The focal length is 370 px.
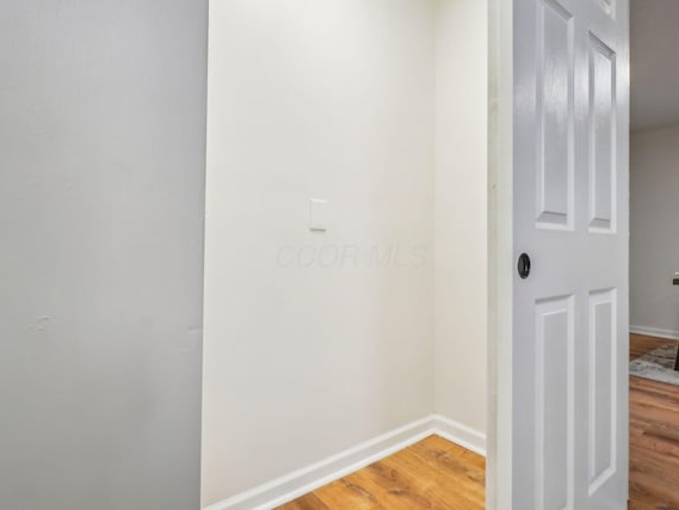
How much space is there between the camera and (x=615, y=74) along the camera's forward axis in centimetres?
117

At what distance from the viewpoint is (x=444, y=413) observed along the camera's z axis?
184cm

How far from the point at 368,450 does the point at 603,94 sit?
1.60m

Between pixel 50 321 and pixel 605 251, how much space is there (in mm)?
1358

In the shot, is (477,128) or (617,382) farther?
(477,128)

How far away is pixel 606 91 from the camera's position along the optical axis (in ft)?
3.75

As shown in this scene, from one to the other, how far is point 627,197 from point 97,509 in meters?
1.56

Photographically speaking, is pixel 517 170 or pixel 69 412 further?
pixel 517 170

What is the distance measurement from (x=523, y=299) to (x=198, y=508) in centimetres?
73

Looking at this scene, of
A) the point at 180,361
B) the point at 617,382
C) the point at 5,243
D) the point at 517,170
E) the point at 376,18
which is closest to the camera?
the point at 5,243

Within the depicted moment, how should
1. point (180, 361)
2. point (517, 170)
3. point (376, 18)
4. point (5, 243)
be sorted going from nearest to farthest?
point (5, 243)
point (180, 361)
point (517, 170)
point (376, 18)

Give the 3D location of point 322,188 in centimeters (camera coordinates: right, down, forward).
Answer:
(-7, -27, 149)

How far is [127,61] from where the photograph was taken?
0.45 m

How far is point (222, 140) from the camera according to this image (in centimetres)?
124

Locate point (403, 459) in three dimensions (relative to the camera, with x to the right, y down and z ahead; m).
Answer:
(0.29, 0.91, 1.63)

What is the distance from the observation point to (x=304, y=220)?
1.43 metres

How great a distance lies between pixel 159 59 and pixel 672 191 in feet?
18.2

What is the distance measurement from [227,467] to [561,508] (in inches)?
39.5

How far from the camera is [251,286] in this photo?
1.31m

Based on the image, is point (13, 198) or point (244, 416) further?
point (244, 416)

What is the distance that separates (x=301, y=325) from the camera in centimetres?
143

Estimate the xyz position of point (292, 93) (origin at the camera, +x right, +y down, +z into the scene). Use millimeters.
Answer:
(-175, -612, 1400)

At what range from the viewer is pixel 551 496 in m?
0.90
